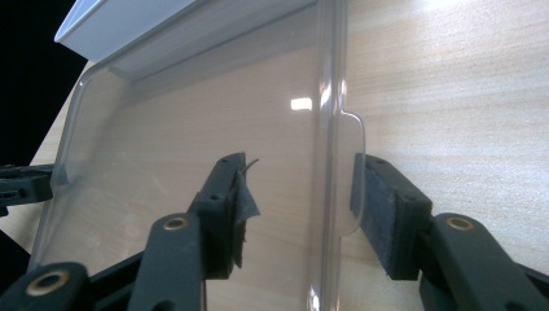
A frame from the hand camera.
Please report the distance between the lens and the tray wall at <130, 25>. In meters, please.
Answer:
0.233m
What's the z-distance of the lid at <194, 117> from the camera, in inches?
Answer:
8.5in
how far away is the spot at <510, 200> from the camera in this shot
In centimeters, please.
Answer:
9.2cm
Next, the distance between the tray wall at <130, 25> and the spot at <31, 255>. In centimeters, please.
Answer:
23.6cm
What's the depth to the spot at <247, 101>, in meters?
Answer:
0.188m
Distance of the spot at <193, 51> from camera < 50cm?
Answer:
yes
